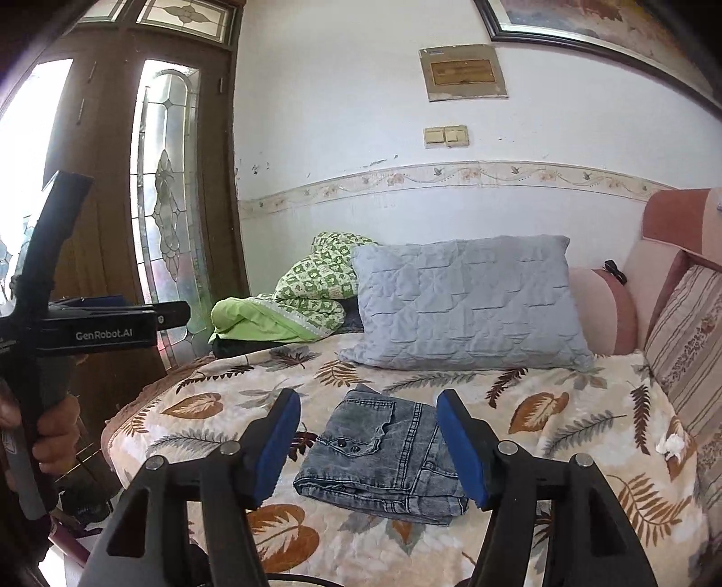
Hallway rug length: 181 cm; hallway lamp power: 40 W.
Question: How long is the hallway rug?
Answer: 181 cm

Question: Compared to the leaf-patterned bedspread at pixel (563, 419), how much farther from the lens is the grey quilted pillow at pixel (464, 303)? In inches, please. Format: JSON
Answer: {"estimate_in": 9.8}

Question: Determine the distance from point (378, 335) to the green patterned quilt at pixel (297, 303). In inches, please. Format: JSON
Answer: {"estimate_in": 11.6}

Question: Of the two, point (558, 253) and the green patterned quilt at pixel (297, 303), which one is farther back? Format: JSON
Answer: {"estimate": "green patterned quilt at pixel (297, 303)"}

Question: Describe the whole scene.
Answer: The view looks past a pair of black and blue gripper jaws at a folded denim garment on a cream cover printed with leaves. A grey quilted pillow and a green patterned bundle sit at the back, with striped cushioned seating on the right. Behind them are a white wall with a floral border and a dark wooden door with decorative glass, and a hand holds another gripper on the left.

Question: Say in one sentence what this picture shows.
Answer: A folded piece of denim lies on a leaf-patterned cover between two gripper jaws, with a large pillow standing behind it.

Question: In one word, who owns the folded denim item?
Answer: Unknown

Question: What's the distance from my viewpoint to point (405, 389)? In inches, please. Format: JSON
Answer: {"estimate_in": 23.4}

